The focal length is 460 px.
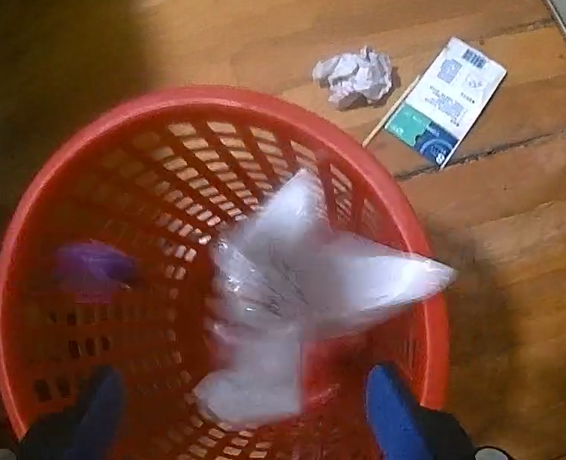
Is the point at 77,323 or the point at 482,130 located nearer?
the point at 77,323

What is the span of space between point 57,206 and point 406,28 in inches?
16.46

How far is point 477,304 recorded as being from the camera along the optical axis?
433mm

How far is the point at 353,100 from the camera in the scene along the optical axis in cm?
47.2

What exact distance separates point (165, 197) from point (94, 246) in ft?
0.231

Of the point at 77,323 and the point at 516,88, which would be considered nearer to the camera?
the point at 77,323

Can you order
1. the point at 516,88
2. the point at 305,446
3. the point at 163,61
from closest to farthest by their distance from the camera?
the point at 305,446 → the point at 516,88 → the point at 163,61

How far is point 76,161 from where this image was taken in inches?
10.34

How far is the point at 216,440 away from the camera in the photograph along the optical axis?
36.2cm

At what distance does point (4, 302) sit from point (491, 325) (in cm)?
42.9

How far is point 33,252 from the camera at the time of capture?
272 millimetres

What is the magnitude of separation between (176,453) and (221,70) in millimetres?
415

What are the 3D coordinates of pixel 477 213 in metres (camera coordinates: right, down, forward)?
(0.199, -0.019, 0.444)

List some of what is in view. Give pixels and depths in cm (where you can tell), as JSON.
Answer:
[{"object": "crumpled paper ball", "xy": [355, 76], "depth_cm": 45.7}, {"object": "red mesh basket", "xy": [4, 281]}, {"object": "crumpled purple wrapper", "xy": [94, 270]}, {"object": "flat carton", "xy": [447, 101], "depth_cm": 45.9}, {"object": "white plastic bag", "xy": [297, 296]}]

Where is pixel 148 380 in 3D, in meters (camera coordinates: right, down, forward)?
(-0.118, 0.133, 0.379)

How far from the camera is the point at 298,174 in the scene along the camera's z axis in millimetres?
293

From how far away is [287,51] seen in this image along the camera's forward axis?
0.509m

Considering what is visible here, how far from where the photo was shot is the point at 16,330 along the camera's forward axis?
0.262 m
